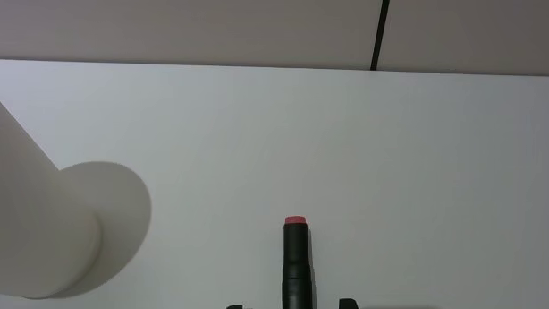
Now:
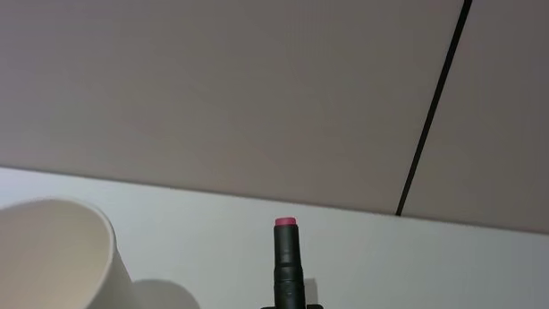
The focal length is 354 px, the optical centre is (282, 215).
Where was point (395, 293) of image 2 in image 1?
[367, 154]
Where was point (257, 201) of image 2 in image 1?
[209, 67]
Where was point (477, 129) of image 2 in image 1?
out of view
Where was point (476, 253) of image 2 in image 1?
[463, 105]
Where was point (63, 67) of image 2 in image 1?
out of view
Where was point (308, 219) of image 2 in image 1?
[269, 83]
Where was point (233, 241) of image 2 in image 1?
[181, 113]
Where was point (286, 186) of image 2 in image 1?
[239, 43]
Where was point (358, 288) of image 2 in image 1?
[326, 152]
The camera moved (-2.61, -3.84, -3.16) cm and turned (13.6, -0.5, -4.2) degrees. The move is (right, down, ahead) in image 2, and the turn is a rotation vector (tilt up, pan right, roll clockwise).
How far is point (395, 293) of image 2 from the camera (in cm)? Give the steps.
Same point in image 1: (367, 154)
Lens distortion: small
Without the rotation = (367, 154) rotated by (-13.6, 0.5, 4.2) degrees = (371, 245)
Shift in y = 245 - 293 = -48 px
Pixels from centre = 245 - 215 = 30 px
Depth = (focal length · move down - pixels from centre · move ahead) / shift = (354 · (-3.84) - 30 · (-3.16)) / (-48) = (-1359.36 - (-94.8)) / (-48) = -1264.56 / (-48) = 26.3 cm
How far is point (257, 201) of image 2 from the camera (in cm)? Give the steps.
Same point in image 1: (209, 67)
Lens distortion: small
Without the rotation = (209, 67) rotated by (-13.6, 0.5, 4.2) degrees = (224, 154)
Shift in y = 154 - 201 = -47 px
Pixels from centre = 154 - 215 = -61 px
Depth = (focal length · move down - pixels from centre · move ahead) / shift = (354 · (-3.84) - (-61) · (-3.16)) / (-47) = (-1359.36 - 192.76) / (-47) = -1552.12 / (-47) = 33.0 cm
